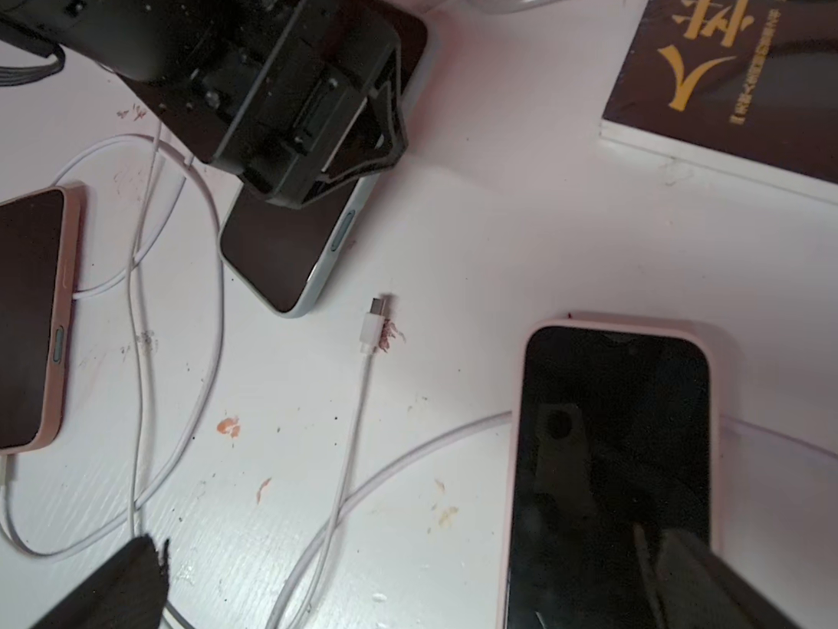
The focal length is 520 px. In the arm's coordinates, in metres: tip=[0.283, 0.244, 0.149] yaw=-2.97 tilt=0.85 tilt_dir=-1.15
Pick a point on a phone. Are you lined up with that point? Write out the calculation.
Phone: pixel (20, 301)
Going straight down, the gripper lands at: (493, 516)
Gap right in the picture ≈ -0.273 m
Gap up in the picture ≈ 0.105 m
Picture right, in the arm's axes = (cos(yaw), sin(yaw)) = (cos(-2.97), sin(-2.97)) = (-0.985, -0.171)
Picture up, in the arm's axes = (-sin(yaw), cos(yaw)) = (0.171, -0.985)
Move = gap right × picture right + gap up × picture up = -0.273 × (-0.985, -0.171) + 0.105 × (0.171, -0.985) = (0.287, -0.057) m
Goal = tip + move = (0.283, 0.244) + (0.287, -0.057) = (0.570, 0.187) m
Length of the move = √(0.287² + (-0.057)²) = 0.293 m
Lined up (within 0.02 m)? 0.293 ≥ 0.02, so no
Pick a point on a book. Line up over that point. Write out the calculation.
Book: pixel (760, 83)
Going straight down, the gripper lands at: (493, 516)
Gap right in the picture ≈ 0.128 m
Gap up in the picture ≈ 0.166 m
Picture right, in the arm's axes = (cos(yaw), sin(yaw)) = (cos(-2.97), sin(-2.97)) = (-0.985, -0.171)
Picture up, in the arm's axes = (-sin(yaw), cos(yaw)) = (0.171, -0.985)
Move = gap right × picture right + gap up × picture up = 0.128 × (-0.985, -0.171) + 0.166 × (0.171, -0.985) = (-0.098, -0.185) m
Goal = tip + move = (0.283, 0.244) + (-0.098, -0.185) = (0.185, 0.059) m
Length of the move = √((-0.098)² + (-0.185)²) = 0.209 m
Lined up to begin with (within 0.02 m)? 0.209 ≥ 0.02, so no
